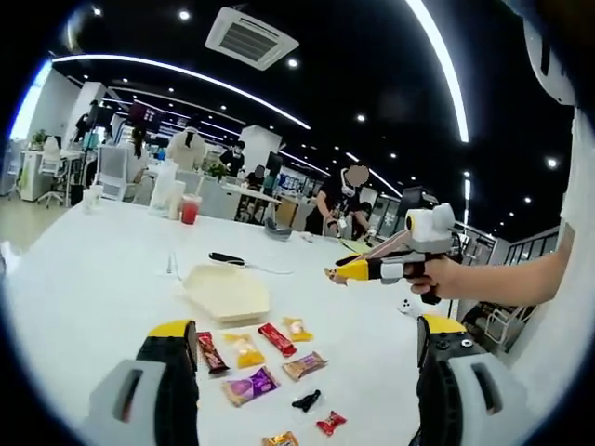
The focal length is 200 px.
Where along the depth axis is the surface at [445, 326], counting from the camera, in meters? 0.080 m, roughly.
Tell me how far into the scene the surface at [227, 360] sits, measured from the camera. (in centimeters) Looks like 25.3 cm.
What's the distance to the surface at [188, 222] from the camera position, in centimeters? That's 77.5 cm.
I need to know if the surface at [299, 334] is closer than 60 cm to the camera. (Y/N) Y
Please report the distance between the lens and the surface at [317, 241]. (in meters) Its depth is about 1.363 m.
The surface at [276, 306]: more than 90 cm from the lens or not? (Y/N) N
